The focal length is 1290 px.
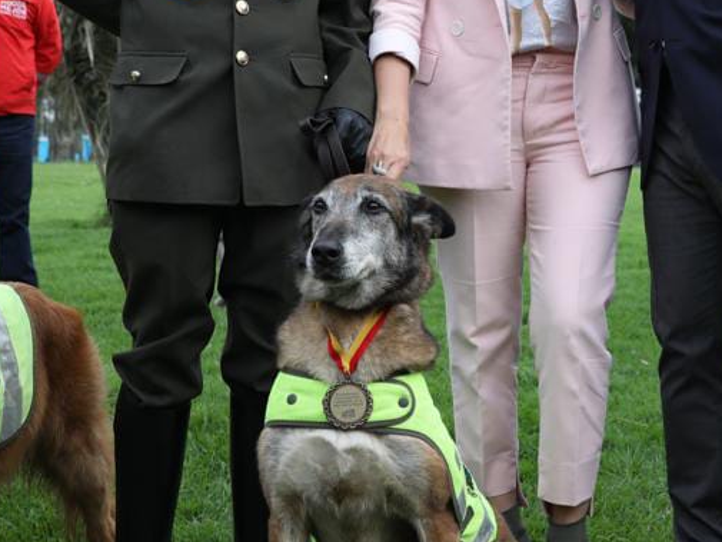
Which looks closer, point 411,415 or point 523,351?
point 411,415

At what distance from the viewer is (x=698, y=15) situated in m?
3.69

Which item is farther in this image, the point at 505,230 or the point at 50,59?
the point at 50,59

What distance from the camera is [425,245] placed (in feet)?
11.7

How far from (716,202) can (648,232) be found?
0.38 metres

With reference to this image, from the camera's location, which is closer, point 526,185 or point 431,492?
point 431,492

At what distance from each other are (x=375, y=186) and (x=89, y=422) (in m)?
1.44

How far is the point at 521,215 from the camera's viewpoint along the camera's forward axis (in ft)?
13.0

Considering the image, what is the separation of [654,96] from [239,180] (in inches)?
51.0

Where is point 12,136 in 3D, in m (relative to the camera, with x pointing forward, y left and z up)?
(9.21, 2.47, 0.96)

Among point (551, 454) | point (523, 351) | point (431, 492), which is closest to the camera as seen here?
point (431, 492)

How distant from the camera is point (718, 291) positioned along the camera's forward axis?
394 centimetres

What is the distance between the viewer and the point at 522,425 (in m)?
6.35

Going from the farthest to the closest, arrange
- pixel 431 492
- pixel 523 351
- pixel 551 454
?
pixel 523 351 > pixel 551 454 > pixel 431 492

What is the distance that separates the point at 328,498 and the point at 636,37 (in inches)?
66.9

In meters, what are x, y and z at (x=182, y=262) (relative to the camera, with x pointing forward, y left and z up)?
(3.74, 0.51, 0.03)

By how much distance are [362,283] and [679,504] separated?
1394 millimetres

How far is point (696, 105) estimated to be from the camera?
373 cm

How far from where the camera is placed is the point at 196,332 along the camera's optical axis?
12.6ft

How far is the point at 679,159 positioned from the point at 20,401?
2.11m

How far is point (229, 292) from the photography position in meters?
3.90

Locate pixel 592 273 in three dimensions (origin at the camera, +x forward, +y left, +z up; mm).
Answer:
(3856, -696, -7)

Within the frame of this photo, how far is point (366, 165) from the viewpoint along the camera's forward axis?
12.3ft
